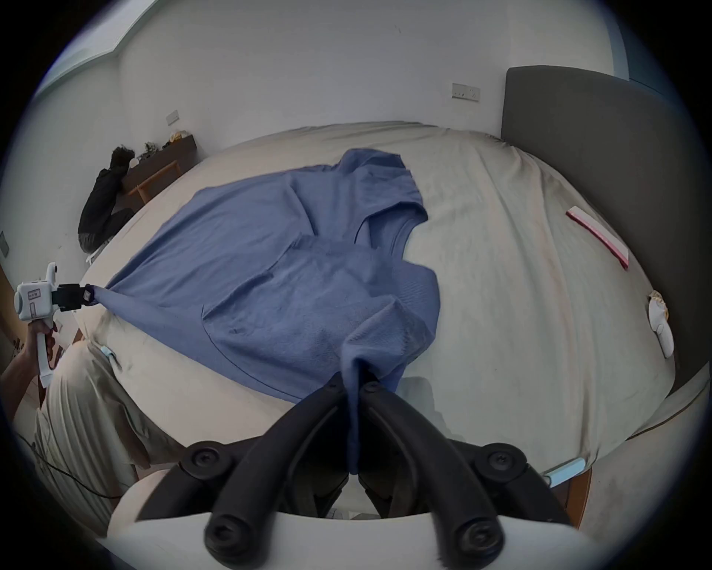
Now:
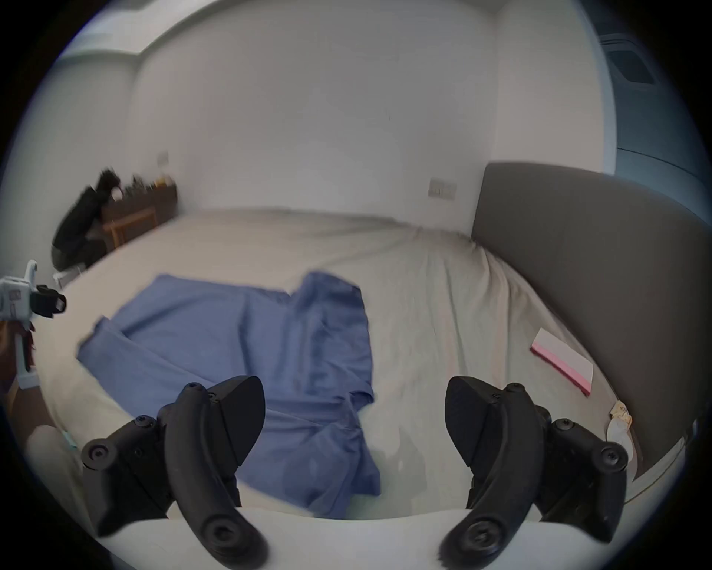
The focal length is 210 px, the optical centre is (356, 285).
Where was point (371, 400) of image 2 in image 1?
[425, 217]
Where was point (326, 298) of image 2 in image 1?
[369, 162]
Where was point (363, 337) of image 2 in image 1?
[409, 181]
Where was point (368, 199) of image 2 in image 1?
[392, 106]
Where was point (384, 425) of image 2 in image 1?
[442, 236]
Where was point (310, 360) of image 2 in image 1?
[363, 195]
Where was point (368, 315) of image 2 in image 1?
[410, 170]
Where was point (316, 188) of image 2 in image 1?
[337, 101]
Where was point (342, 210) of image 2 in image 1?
[367, 118]
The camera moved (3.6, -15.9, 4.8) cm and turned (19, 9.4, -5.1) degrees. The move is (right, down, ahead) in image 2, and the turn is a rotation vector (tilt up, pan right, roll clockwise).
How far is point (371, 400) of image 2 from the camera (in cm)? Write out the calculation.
Same point in image 1: (425, 217)
Lens distortion: too large to triangulate
Estimated depth ≈ 28.3 cm
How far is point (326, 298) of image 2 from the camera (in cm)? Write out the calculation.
Same point in image 1: (369, 162)
Lens distortion: too large to triangulate
Estimated depth ≈ 46.3 cm
